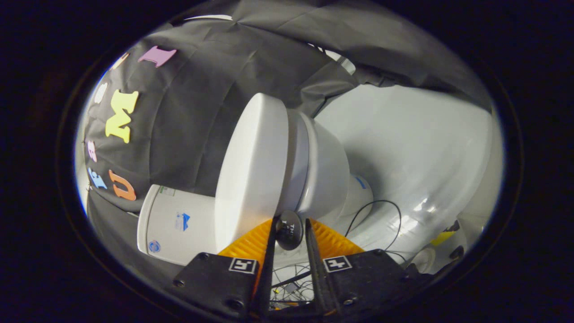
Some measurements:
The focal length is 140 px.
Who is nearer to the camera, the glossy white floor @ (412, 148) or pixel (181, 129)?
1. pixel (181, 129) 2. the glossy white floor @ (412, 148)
2
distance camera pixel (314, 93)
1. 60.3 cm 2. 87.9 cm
2
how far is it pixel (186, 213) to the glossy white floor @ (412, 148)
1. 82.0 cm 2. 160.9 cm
1
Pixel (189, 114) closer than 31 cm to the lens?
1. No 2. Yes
1
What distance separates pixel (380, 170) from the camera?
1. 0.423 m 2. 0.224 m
1
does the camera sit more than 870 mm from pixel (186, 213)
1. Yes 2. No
2
